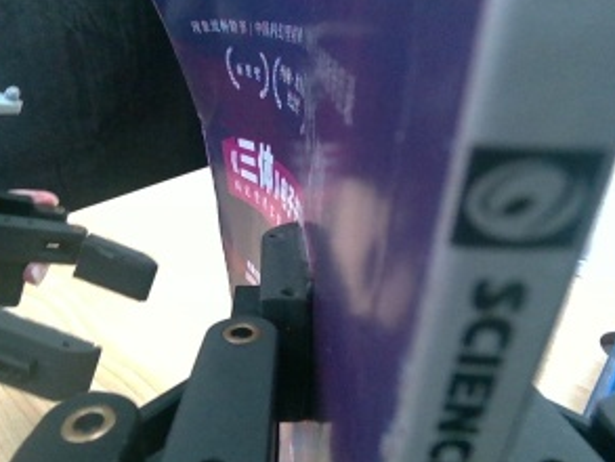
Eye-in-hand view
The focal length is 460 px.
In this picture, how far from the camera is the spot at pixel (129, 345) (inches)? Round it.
14 inches
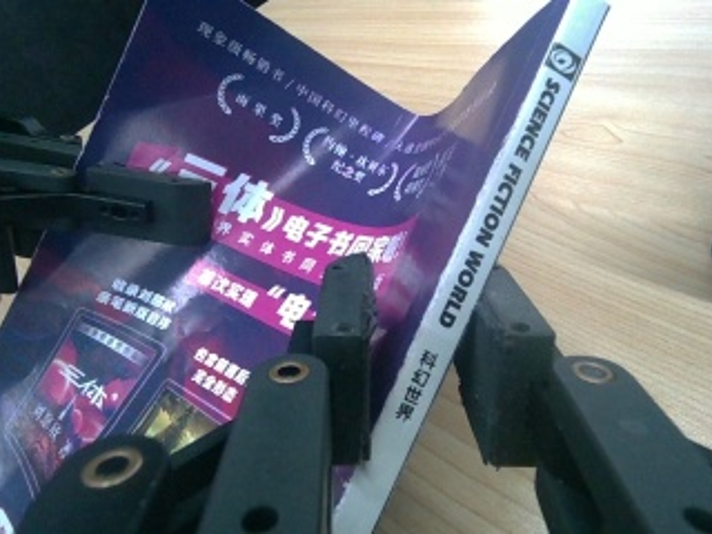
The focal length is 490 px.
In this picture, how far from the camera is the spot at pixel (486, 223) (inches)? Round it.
3 inches
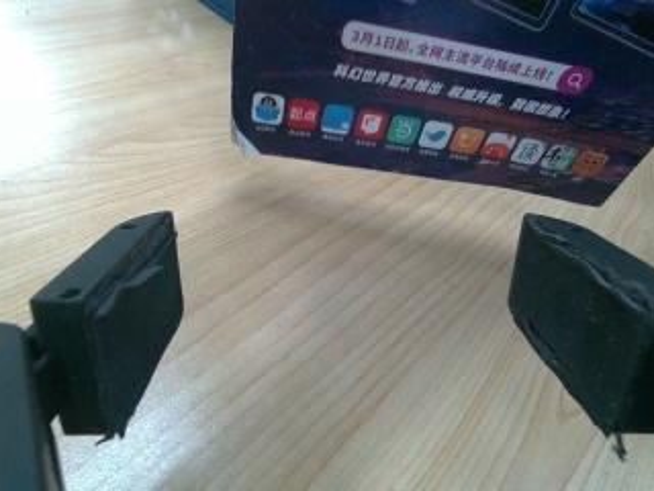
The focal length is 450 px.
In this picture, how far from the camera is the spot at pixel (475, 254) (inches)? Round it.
9 inches
